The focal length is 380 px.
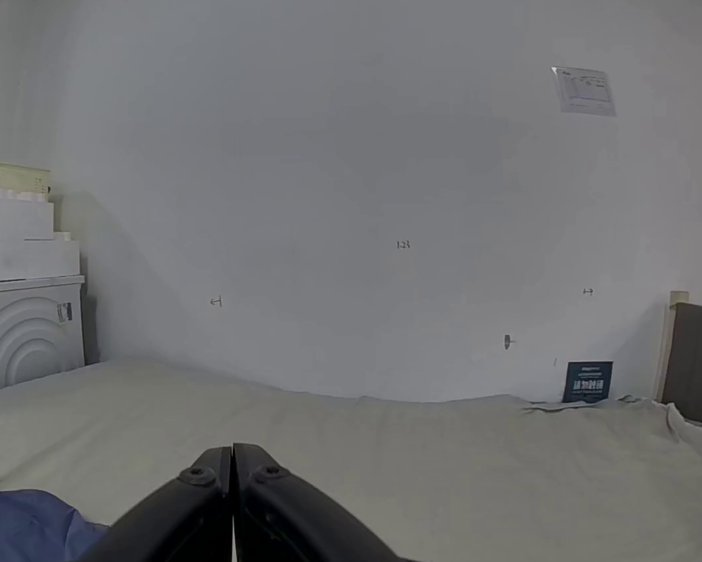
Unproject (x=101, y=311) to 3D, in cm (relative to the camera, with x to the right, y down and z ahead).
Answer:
(-106.4, 13.2, 136.2)

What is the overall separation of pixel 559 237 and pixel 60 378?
1.648 m

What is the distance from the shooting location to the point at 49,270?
1104 millimetres

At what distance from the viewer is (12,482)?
39.3 cm

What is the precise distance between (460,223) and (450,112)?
1.145 feet

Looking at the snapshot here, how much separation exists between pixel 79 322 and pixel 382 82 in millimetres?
1459

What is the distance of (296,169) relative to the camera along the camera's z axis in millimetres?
1193

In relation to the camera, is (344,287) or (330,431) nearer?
(330,431)

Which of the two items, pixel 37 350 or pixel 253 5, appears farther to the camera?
pixel 253 5

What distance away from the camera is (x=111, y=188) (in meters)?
1.321

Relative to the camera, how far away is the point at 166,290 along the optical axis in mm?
1296

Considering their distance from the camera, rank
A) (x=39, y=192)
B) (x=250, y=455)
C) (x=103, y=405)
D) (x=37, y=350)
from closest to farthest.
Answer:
(x=250, y=455), (x=103, y=405), (x=37, y=350), (x=39, y=192)

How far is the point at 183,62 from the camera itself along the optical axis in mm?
1232

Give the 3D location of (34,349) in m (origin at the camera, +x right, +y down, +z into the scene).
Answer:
(-1.102, 0.254, 0.978)

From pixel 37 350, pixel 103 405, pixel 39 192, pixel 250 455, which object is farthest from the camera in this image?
pixel 39 192

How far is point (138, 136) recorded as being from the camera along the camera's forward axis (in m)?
1.285

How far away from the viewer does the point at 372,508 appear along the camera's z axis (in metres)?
0.551

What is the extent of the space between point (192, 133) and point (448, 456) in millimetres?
1320

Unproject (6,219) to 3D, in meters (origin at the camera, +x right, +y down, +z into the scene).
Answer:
(-1.163, -0.228, 0.891)

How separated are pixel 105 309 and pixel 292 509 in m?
1.654

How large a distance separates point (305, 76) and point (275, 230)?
1.804ft

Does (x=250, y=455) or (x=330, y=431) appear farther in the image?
(x=330, y=431)

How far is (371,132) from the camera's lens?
1148 mm
